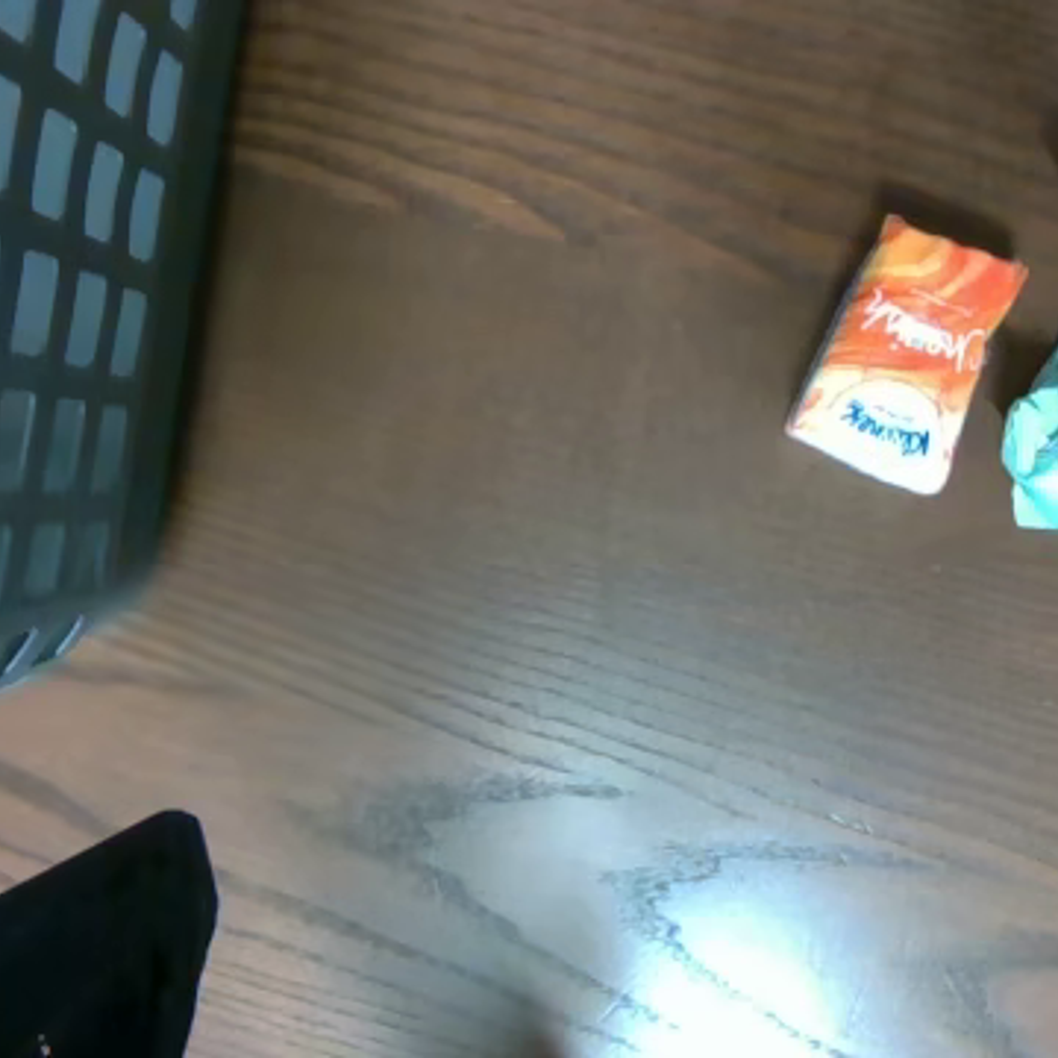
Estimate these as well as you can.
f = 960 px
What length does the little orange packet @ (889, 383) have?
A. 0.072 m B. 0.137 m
A
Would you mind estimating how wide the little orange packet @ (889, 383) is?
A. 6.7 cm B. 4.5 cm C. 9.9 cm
B
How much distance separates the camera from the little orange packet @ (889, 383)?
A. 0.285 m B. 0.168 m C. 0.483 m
A
